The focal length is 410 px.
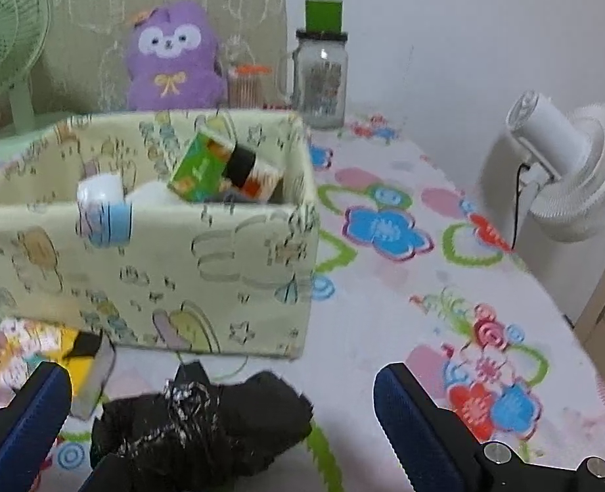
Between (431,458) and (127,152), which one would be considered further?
(127,152)

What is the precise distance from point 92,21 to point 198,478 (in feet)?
2.160

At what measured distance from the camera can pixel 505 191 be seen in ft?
2.761

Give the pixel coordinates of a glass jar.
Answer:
[320,68]

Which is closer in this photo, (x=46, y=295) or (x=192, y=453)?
(x=192, y=453)

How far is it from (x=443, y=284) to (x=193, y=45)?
1.458 ft

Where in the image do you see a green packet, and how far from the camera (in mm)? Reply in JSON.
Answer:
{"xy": [201, 167], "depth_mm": 272}

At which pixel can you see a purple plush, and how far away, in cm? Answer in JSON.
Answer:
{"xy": [172, 55], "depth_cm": 48.5}

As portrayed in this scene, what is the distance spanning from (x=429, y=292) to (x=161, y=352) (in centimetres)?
18.7

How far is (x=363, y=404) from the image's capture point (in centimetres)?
20.3

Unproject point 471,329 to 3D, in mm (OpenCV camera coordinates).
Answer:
(117, 55, 254)

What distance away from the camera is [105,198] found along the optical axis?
10.00 inches

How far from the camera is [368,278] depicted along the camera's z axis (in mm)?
291

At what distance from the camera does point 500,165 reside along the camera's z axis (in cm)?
80.1

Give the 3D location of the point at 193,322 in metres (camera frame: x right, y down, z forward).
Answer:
(-0.055, 0.039, 0.199)

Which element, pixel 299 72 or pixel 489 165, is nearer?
pixel 299 72

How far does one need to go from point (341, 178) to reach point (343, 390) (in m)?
0.259

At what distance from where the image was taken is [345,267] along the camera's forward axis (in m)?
0.299

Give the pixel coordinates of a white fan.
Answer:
[573, 173]

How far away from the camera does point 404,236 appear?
34.1 centimetres

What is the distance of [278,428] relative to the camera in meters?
0.163
